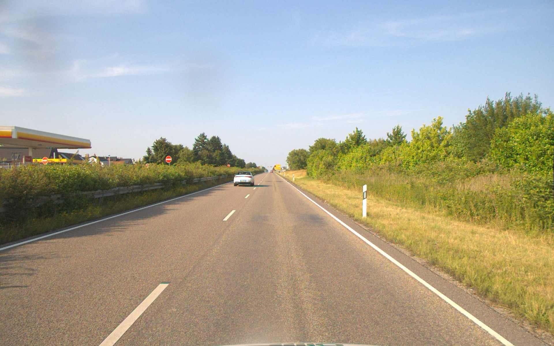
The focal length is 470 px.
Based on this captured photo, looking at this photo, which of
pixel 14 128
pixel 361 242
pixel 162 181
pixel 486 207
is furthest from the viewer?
pixel 14 128

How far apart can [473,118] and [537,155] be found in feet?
30.0

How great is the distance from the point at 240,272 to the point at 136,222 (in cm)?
758

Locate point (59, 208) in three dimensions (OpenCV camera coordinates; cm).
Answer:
(-639, 105, 1344)

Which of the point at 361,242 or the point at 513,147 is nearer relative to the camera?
the point at 361,242

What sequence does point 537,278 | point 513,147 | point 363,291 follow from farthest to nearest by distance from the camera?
point 513,147
point 537,278
point 363,291

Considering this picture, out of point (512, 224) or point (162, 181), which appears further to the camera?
point (162, 181)

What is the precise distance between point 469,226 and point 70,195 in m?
11.7

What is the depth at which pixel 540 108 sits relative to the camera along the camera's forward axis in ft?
108

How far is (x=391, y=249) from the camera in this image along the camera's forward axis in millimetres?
9168

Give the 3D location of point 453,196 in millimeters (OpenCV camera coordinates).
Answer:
(7288, 1076, 19714)

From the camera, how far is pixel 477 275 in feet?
22.4

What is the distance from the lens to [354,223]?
14.1m

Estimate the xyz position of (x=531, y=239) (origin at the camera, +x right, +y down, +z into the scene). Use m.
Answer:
(6.44, 1.70, 11.99)

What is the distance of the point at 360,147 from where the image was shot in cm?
5393

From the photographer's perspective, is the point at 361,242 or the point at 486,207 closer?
the point at 361,242

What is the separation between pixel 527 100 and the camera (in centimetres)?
3453

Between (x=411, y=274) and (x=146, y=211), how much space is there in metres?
12.2

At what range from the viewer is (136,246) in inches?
367

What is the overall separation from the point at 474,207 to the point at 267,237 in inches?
344

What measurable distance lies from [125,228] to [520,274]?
934 cm

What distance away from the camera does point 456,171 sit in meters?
29.9

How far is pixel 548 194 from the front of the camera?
575 inches
